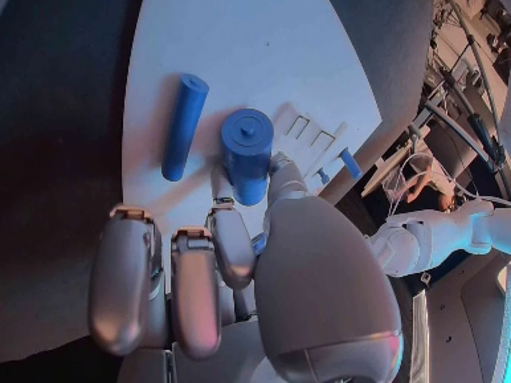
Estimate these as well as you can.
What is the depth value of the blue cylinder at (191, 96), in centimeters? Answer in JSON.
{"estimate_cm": 6.9}
